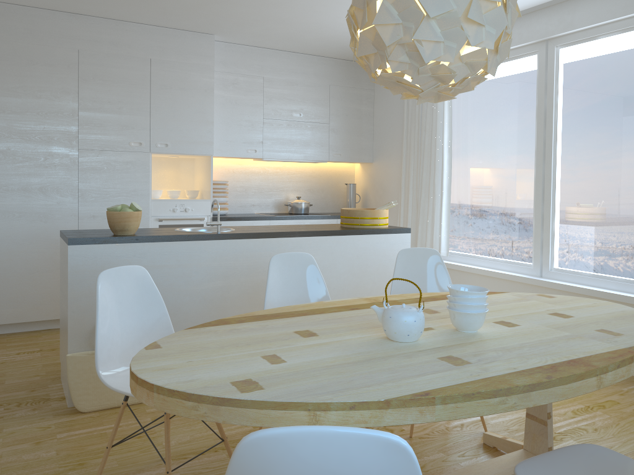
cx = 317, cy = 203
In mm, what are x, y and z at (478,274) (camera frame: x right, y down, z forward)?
(1464, 654, 4975)

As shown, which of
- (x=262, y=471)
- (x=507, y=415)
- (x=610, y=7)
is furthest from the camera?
(x=610, y=7)

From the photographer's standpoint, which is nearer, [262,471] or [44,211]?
[262,471]

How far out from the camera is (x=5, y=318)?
4476 mm

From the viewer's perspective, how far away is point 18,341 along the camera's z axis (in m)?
4.33

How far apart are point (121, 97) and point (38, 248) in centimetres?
148

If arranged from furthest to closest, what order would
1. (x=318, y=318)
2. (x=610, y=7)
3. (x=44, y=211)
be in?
1. (x=44, y=211)
2. (x=610, y=7)
3. (x=318, y=318)

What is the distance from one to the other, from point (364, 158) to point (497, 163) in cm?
182

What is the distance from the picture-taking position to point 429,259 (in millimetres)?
3265

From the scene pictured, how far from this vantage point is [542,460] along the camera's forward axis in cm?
158

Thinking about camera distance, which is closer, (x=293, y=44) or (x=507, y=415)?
(x=507, y=415)

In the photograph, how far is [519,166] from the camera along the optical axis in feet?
15.4

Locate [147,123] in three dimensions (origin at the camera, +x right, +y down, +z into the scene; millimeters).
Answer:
(-1542, -723, 4971)

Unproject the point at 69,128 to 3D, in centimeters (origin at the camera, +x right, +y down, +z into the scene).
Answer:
(-210, -64, 466)

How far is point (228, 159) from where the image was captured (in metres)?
5.97

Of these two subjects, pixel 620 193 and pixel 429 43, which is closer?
pixel 429 43

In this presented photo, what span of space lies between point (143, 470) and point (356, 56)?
1.97 m

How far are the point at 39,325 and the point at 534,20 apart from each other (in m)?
4.85

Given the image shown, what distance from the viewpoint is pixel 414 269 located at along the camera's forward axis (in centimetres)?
324

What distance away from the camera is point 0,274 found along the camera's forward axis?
14.6 feet

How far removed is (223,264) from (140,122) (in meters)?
2.09

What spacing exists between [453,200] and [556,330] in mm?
3403

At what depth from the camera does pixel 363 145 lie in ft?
20.9
